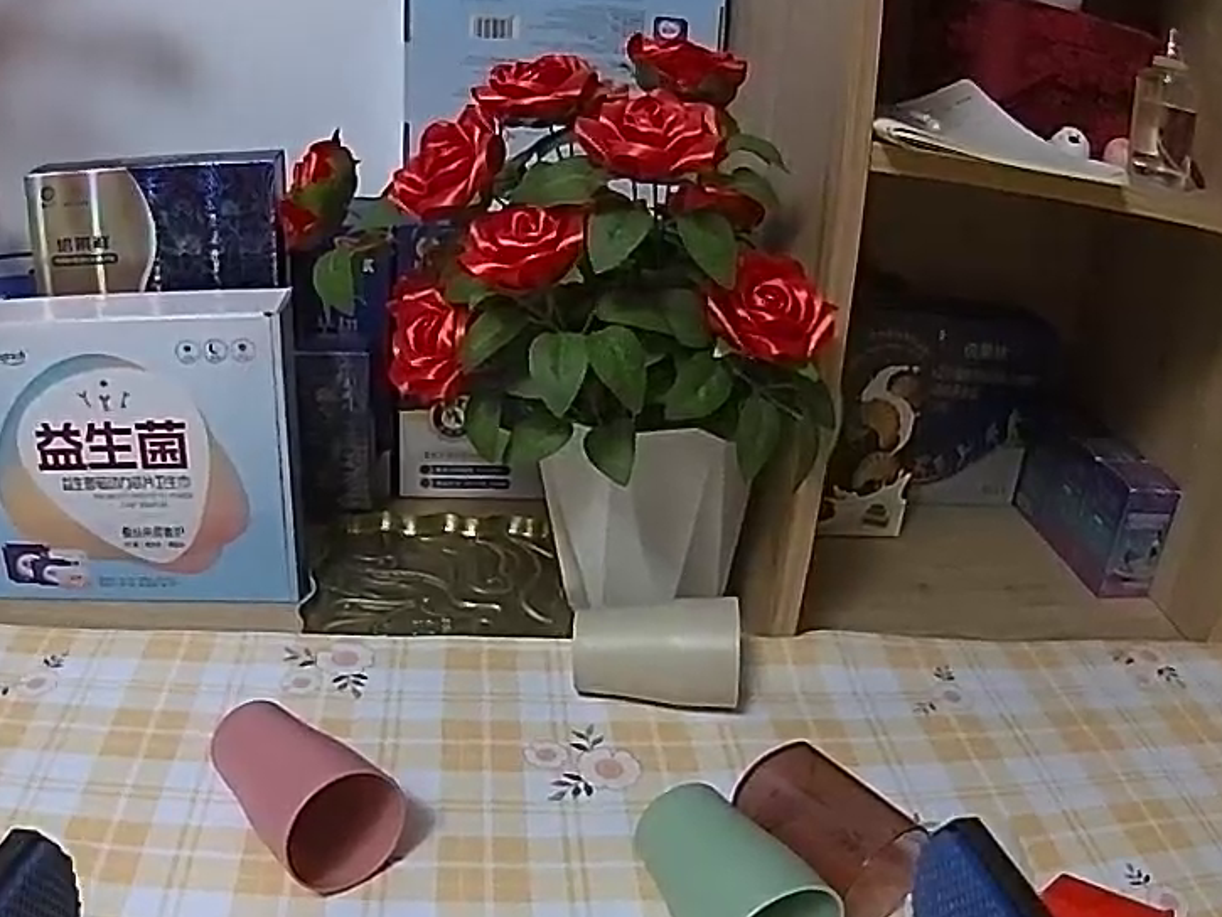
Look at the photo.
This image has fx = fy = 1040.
<question>narrower than 1.2 inches, the red cup at 285,764?
1. Yes
2. No</question>
<answer>2. No</answer>
<question>How far is the red cup at 285,764 from where the picture was taken?
1. 38.3 inches
2. 10.0 inches
3. 5.1 inches
4. 19.5 inches</question>
<answer>4. 19.5 inches</answer>
<question>The red cup at 285,764 length?
1. 13.2 inches
2. 2.7 inches
3. 4.5 inches
4. 7.8 inches</question>
<answer>3. 4.5 inches</answer>
